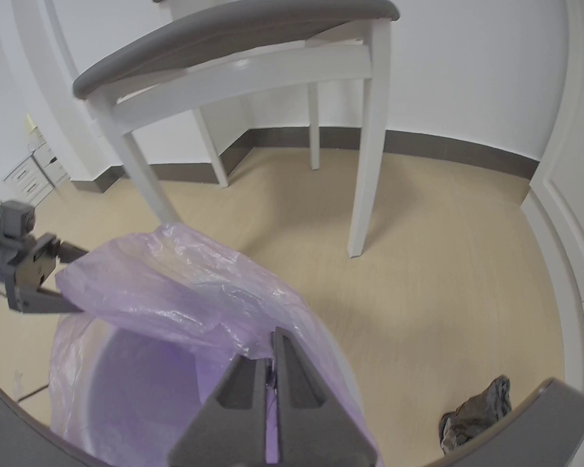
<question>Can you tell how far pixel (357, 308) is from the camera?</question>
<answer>About 37.5 cm.</answer>
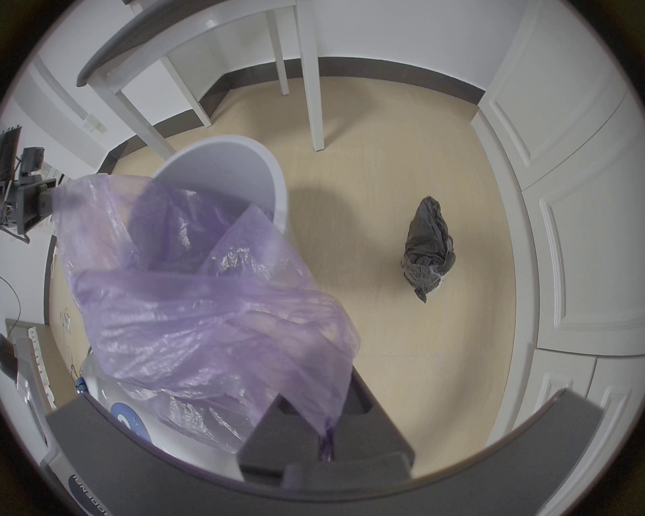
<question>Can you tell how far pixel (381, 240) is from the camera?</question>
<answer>About 36.8 cm.</answer>
